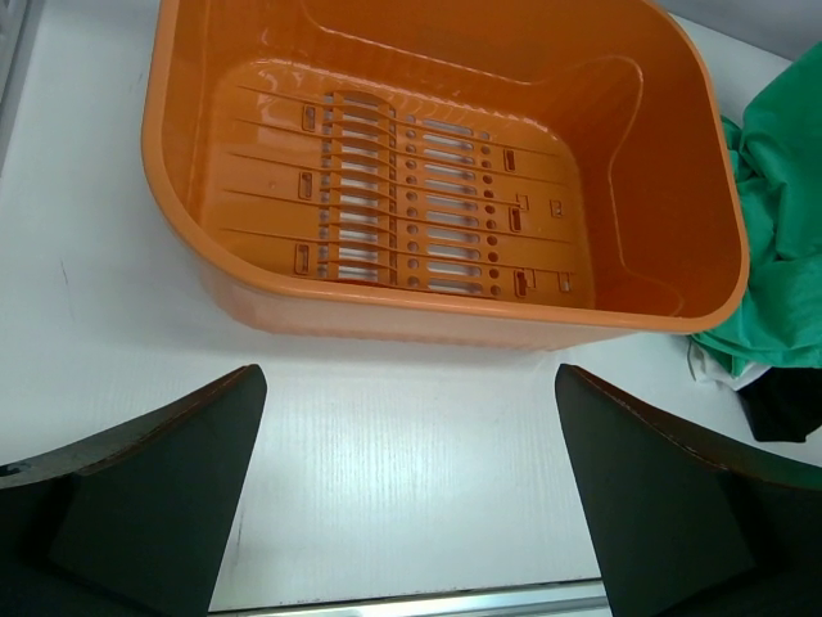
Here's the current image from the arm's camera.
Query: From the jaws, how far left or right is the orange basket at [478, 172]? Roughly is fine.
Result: 6 cm right
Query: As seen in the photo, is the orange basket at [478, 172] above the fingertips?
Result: yes
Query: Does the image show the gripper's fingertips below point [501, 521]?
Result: no
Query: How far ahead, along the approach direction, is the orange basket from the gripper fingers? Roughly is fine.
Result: approx. 33 cm
